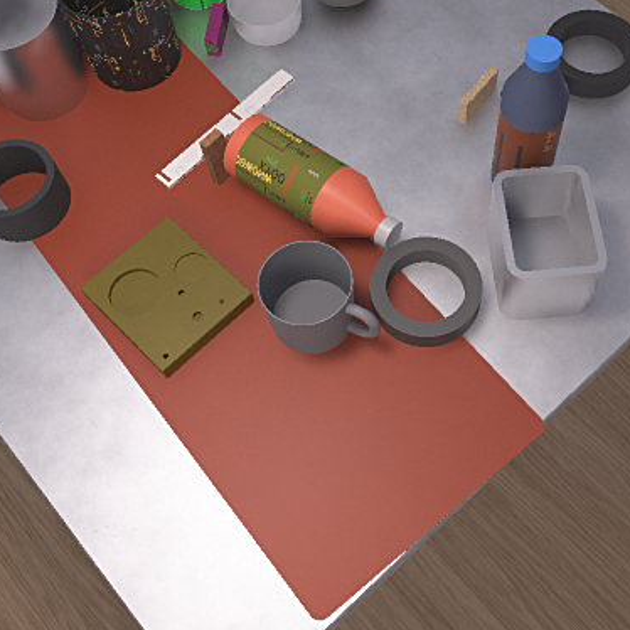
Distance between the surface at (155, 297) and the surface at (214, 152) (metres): 0.154 meters
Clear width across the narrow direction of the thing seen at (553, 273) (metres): 0.074 meters
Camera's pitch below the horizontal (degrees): 64 deg
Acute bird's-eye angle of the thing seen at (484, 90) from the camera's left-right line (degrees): 51 deg
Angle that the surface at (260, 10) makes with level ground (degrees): 0 deg
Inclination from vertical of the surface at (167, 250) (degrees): 90 deg
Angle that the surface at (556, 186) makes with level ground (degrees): 90 deg
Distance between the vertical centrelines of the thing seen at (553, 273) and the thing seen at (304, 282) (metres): 0.225 meters
